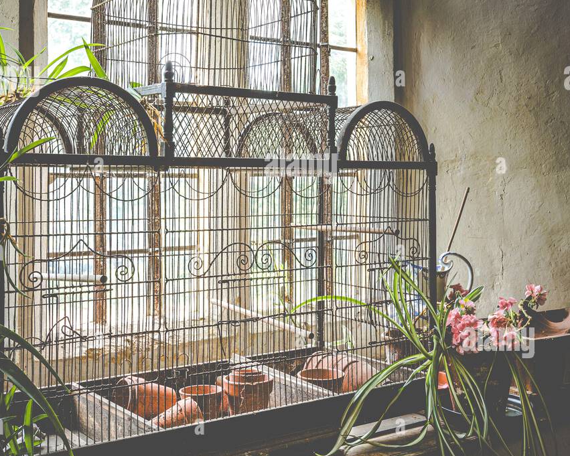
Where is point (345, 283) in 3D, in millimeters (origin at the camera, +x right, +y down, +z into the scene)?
(260, 239, 2932)

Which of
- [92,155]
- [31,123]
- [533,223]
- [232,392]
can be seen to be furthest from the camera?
[533,223]

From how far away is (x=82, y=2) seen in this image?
12.4ft

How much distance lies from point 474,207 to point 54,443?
292 centimetres

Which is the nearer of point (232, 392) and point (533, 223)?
point (232, 392)

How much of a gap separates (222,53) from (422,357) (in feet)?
7.66

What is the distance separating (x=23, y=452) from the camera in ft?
6.59

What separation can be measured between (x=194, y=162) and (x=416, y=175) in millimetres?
2779

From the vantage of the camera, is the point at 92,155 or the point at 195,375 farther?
the point at 195,375

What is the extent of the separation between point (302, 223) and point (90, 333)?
1.59m

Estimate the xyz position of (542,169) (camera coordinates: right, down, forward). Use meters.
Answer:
(1.46, -0.33, 3.81)

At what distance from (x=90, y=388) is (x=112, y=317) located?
154cm

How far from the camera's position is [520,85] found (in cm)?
393

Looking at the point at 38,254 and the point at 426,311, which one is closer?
the point at 426,311

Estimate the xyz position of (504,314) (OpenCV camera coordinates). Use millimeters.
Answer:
(859, 338, 2659)

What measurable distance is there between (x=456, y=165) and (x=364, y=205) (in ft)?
2.26

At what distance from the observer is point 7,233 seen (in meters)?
1.86

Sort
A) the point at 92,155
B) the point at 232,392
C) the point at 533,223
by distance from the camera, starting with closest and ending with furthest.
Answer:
the point at 92,155 < the point at 232,392 < the point at 533,223

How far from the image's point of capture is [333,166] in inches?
103

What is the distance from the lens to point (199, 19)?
3658 mm

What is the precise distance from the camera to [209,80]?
11.6ft

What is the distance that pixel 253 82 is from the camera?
144 inches

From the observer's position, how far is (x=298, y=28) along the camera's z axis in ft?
11.7
